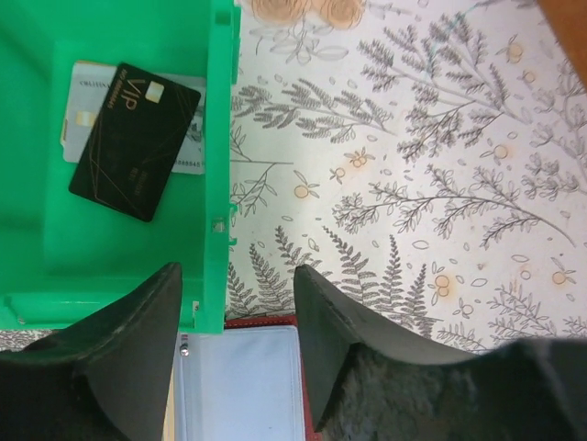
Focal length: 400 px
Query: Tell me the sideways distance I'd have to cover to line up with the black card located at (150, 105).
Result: 0.053 metres to the left.
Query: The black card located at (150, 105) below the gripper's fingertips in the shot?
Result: No.
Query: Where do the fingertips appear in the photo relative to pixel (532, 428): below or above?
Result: Above.
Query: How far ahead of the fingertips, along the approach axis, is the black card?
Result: 0.127 metres.
